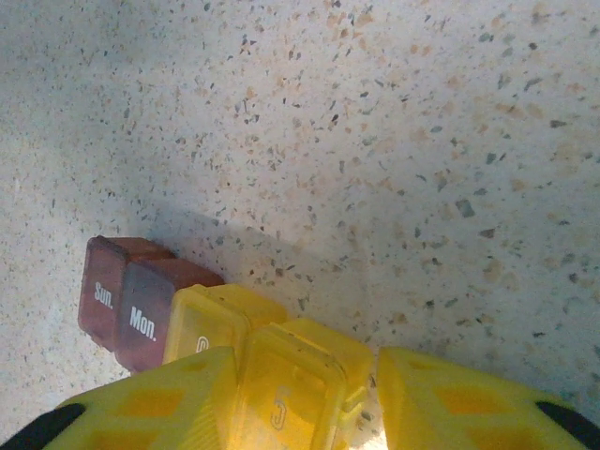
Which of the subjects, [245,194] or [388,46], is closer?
[388,46]

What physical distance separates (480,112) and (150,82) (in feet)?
0.45

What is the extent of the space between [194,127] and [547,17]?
0.376ft

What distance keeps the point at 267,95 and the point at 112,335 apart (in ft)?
0.33

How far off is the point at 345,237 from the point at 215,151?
0.06m

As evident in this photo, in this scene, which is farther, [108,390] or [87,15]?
[87,15]

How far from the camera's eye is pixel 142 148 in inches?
6.42

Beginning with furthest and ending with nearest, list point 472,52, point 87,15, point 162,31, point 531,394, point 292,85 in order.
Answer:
point 87,15, point 162,31, point 292,85, point 472,52, point 531,394

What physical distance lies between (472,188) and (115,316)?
12.2 cm

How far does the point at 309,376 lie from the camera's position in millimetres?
85

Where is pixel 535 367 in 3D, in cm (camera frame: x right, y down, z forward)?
(5.1, 3.0, 7.9)

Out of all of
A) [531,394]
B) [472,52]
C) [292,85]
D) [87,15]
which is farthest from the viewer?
[87,15]

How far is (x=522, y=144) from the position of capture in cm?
8.1

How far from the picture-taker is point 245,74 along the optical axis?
128 mm

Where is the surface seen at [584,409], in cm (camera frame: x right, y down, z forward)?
(5.8, 3.7, 7.4)

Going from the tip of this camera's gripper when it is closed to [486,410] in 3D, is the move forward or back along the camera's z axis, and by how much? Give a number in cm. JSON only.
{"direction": "back", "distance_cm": 2.6}

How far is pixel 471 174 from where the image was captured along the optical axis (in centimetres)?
8.7

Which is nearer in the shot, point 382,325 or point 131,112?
point 382,325

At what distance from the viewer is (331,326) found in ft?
0.35

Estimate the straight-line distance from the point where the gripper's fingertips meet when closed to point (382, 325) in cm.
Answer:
2.3

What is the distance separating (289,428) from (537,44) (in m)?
0.10

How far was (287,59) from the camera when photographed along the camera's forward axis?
4.63 inches

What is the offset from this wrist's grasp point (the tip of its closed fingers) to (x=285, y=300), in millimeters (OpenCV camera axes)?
(-6, -12, 24)

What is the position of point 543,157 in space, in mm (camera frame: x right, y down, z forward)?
(52, -16, 78)

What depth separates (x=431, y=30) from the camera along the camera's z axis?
92mm

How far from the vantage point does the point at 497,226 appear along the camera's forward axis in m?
0.08

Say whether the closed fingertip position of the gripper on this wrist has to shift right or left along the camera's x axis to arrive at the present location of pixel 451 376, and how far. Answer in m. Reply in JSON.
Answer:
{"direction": "right", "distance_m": 0.028}
